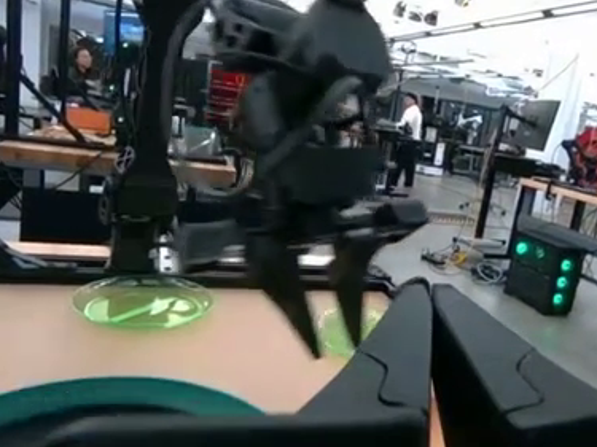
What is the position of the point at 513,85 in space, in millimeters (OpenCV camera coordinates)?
(2306, -1490, 5248)

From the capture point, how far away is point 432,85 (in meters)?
5.516

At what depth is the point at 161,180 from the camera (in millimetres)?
679

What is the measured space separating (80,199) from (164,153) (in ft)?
4.351

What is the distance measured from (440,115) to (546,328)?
3.091 meters

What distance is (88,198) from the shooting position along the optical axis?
187.3 centimetres

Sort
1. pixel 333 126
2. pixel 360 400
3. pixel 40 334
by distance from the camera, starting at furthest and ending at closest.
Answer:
pixel 40 334 > pixel 333 126 > pixel 360 400

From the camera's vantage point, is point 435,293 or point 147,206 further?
point 147,206

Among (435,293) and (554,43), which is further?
(554,43)

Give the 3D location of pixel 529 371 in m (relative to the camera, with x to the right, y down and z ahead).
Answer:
(0.031, 0.020, 0.064)

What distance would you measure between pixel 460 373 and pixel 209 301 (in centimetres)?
66.2

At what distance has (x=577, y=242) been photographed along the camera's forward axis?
3318 mm

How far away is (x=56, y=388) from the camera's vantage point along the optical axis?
0.401m

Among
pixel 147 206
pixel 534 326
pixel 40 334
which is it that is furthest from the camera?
pixel 534 326

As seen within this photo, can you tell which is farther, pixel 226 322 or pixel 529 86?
pixel 529 86

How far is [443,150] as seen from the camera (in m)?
5.560

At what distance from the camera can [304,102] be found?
34.8 centimetres

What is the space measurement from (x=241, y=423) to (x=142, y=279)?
2.426 ft

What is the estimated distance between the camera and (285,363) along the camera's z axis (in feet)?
1.898

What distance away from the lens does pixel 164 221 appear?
28.54 inches

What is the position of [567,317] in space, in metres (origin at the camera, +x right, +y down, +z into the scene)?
(1.839, 0.644, 3.279)

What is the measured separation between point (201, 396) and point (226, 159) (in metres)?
1.860

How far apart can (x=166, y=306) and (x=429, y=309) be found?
0.624 metres
